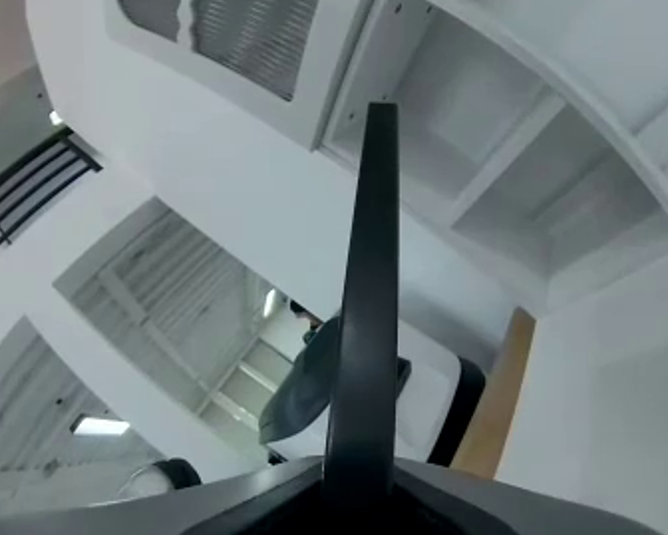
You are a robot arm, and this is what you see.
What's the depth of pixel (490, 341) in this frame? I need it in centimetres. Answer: 95.4
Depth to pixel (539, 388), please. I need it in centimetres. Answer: 35.6
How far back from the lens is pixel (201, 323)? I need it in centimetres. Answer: 356.7
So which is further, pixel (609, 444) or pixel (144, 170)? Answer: pixel (144, 170)
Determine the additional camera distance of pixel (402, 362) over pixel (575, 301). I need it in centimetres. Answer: 35.8
